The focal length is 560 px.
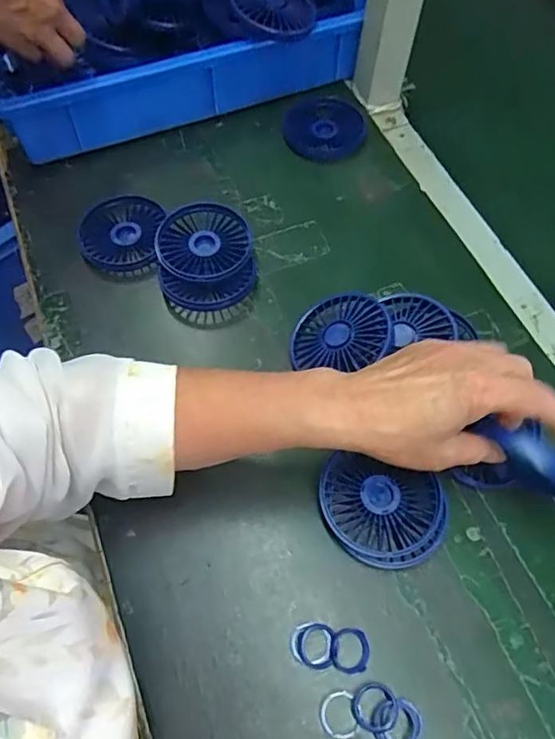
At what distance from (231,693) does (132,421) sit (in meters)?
0.191

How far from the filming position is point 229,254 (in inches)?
20.15

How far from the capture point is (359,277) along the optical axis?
1.750 feet

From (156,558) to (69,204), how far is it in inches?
14.31

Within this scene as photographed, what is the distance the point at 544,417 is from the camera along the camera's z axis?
33.7 centimetres

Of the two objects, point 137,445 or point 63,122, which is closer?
point 137,445

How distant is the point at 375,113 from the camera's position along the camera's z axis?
2.049 ft

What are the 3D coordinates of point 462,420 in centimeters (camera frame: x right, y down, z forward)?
(11.0, 3.0, 33.1)

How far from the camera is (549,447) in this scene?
350 mm

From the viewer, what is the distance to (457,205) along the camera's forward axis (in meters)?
0.563

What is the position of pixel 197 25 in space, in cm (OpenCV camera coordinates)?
(-8.7, -37.3, 61.4)

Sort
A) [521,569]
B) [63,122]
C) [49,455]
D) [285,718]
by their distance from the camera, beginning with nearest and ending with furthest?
[49,455], [285,718], [521,569], [63,122]

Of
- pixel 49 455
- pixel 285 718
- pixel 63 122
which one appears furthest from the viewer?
pixel 63 122

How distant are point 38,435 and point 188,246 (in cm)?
25.7

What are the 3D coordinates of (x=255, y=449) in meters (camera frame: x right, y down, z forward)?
(-0.014, 0.049, 0.344)

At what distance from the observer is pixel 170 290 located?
19.72 inches

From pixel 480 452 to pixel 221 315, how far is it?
0.254m

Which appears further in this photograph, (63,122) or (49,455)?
(63,122)

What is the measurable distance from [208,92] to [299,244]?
200 millimetres

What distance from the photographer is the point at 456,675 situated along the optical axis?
0.364 metres

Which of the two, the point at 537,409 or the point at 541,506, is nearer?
the point at 537,409

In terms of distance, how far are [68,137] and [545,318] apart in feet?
1.636

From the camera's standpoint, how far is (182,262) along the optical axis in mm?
507
